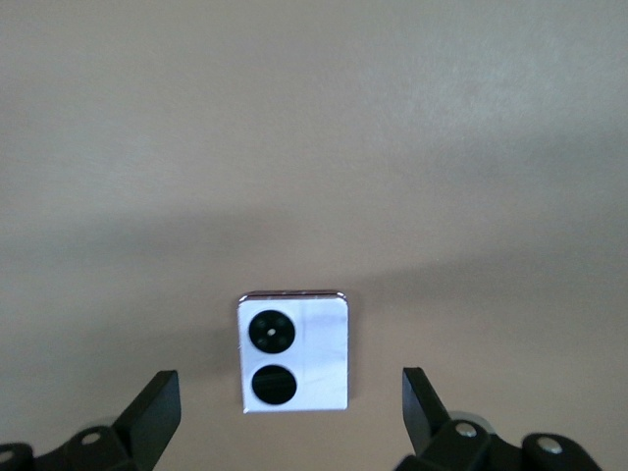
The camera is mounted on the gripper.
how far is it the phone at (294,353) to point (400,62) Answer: approx. 197 millimetres
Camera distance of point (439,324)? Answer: approx. 266 millimetres
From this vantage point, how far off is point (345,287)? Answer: approx. 260 millimetres
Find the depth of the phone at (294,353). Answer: approx. 249 millimetres
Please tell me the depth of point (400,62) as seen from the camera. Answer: approx. 234 millimetres
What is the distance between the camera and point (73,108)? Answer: approx. 234 millimetres
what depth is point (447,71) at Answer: approx. 236 millimetres
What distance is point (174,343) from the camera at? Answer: approx. 265 millimetres
